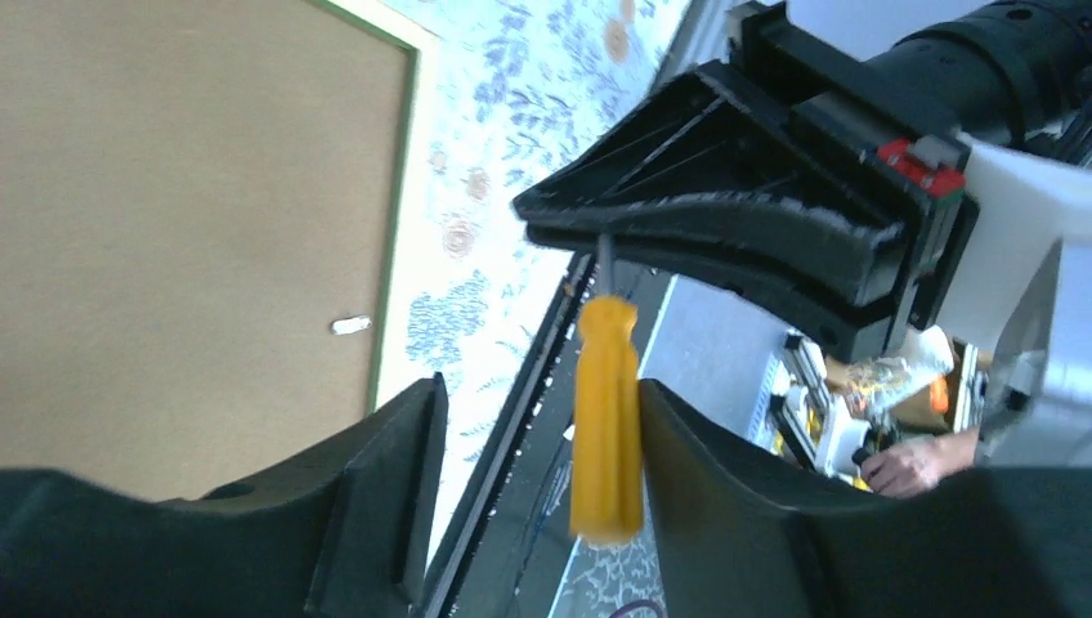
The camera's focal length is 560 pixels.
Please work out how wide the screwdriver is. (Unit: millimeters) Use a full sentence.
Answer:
In reality, the screwdriver is 16 millimetres wide.
